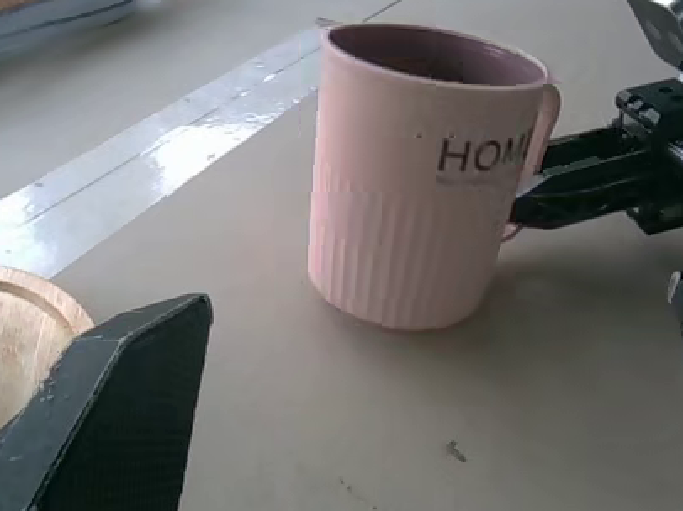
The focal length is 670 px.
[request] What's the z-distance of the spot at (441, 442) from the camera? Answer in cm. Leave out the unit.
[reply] 21.1
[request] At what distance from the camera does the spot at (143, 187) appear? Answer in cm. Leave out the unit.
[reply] 31.6
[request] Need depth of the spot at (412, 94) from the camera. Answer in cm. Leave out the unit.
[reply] 19.5
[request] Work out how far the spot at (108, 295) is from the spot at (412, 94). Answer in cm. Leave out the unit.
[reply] 13.8
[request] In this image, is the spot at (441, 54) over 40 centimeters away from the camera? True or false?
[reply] false
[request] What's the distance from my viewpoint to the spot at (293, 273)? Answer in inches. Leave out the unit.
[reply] 10.7
